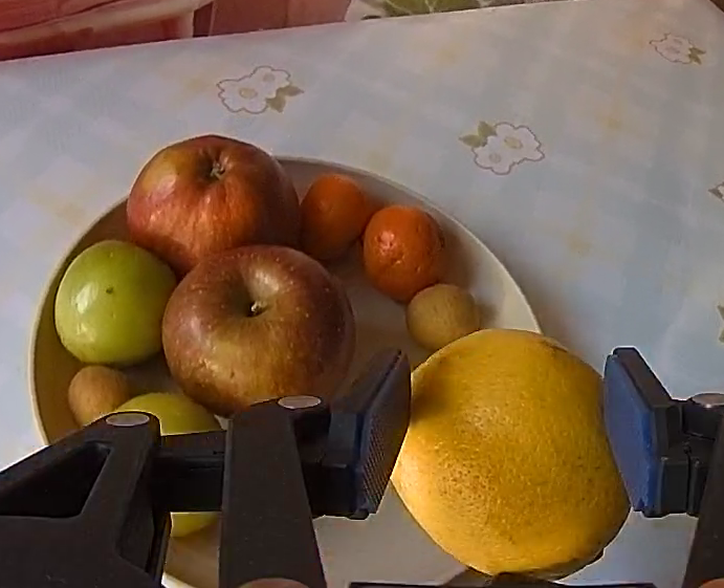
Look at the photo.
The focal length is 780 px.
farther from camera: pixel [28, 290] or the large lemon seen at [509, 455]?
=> Pixel [28, 290] is further away.
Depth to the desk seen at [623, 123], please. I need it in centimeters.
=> Its depth is about 44.6 cm.
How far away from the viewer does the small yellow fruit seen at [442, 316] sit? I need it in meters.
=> It's 0.310 m away.
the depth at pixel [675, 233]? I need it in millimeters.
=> The camera is 396 mm from pixel [675, 233].
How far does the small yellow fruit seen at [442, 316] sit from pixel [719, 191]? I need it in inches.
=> Just about 8.6 in.
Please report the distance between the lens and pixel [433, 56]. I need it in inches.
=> Somewhere near 17.9 in.
